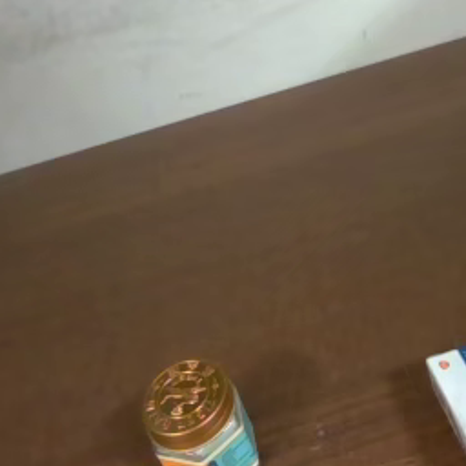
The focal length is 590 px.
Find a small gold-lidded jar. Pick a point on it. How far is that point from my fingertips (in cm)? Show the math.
Where the fingertips would meet: at (254, 378), depth ≈ 9.5 cm
Small gold-lidded jar: at (199, 430), depth ≈ 23.5 cm
Ahead = object depth - fingertip depth = 23.5 - 9.5 = 14.0 cm
Right of the fingertips ≈ -2.3 cm
Down from the fingertips ≈ 7.0 cm
Distance = sqrt(ahead^2 + right^2 + down^2) = sqrt(14.0^2 + (-2.3)^2 + 7.0^2) = 15.8 cm
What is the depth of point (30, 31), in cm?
57.2
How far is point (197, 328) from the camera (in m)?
0.354
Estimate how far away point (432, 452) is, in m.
0.251
